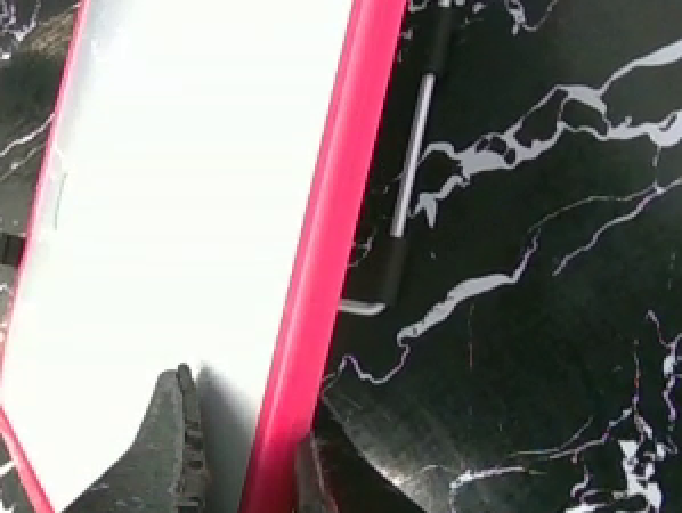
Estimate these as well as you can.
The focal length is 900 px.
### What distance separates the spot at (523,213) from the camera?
34.7 centimeters

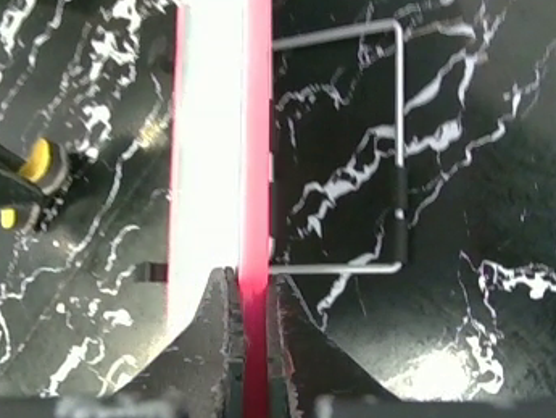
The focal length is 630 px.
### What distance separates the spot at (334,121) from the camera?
40.0 centimeters

